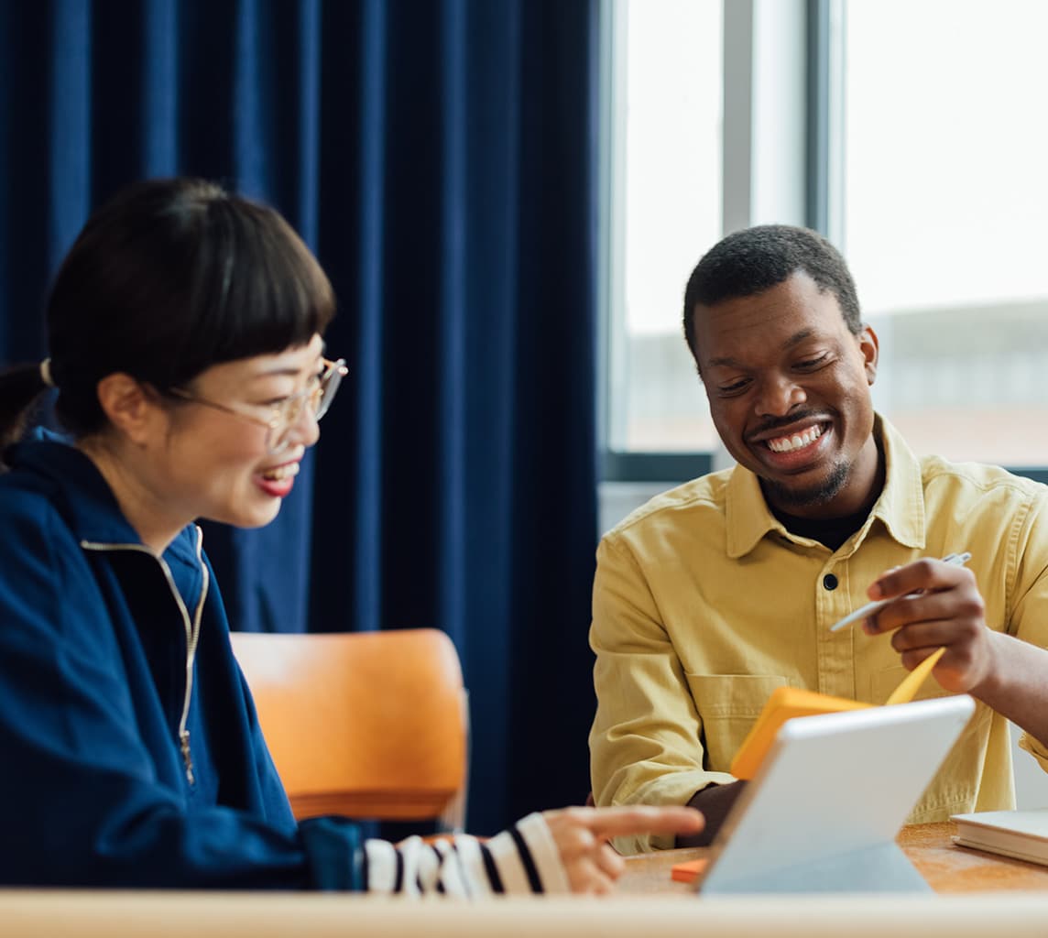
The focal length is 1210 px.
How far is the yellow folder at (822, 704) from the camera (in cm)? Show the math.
Edges: (737, 752), (943, 650)
Real span ≈ 16.7 cm
Span in the image = √((943 - 737)² + (752 - 650)²) = 230 px
Depth = focal length × real span / span in the image = 1210 × 16.7 / 230 = 87.9 cm
